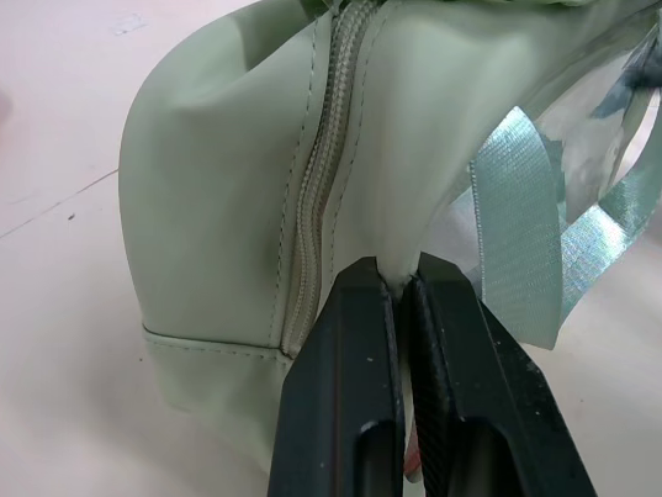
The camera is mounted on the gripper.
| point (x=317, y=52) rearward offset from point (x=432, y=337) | 2.7 cm. |
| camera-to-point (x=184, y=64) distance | 11.5 cm. |
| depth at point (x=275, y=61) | 9.9 cm. |
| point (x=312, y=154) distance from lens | 10.3 cm. |
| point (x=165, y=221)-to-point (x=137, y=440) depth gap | 6.1 cm. |
